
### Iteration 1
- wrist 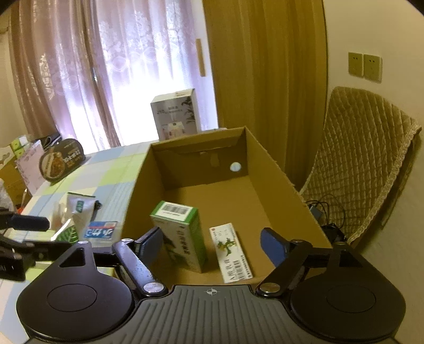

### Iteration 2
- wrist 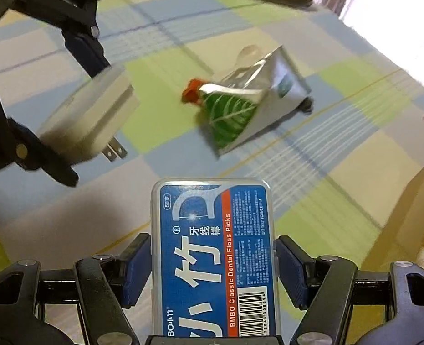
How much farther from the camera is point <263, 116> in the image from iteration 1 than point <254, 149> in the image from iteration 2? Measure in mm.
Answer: 353
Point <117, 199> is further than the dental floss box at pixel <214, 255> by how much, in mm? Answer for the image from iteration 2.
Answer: 194

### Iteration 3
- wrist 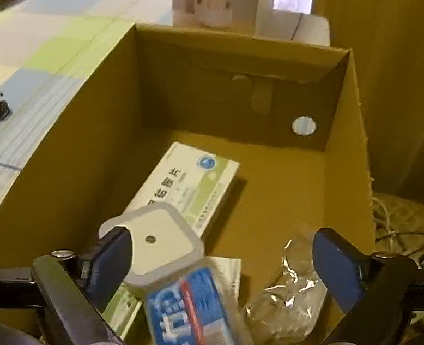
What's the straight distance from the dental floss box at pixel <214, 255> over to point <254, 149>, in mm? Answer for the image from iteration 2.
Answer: 290
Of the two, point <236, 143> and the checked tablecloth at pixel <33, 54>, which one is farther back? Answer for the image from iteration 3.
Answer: checked tablecloth at pixel <33, 54>

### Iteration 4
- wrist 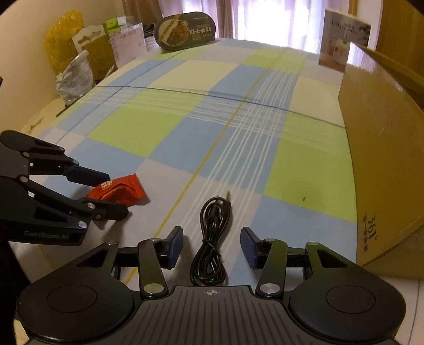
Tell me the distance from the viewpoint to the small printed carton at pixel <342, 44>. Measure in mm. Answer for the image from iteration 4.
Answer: 340
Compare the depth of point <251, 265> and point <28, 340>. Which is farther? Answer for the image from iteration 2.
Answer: point <251, 265>
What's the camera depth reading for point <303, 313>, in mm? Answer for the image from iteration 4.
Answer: 40
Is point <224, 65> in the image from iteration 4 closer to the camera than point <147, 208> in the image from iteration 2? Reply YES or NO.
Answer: NO.
